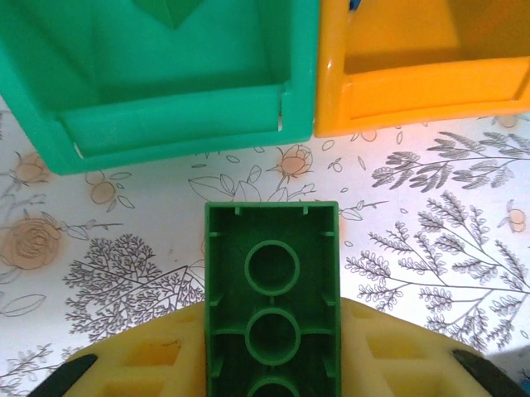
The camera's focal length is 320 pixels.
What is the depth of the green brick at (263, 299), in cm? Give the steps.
Real span: about 3.4 cm
Edge pixels: (205, 300), (339, 299)
Apparent span = sqrt((339 - 205)^2 + (300 - 299)^2) = 134 px
Distance from the camera = focal length * real span / apparent span = 320 * 3.4 / 134 = 8.1 cm
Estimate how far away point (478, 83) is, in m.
0.153
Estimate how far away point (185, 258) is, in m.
0.169
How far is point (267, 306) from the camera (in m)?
0.082
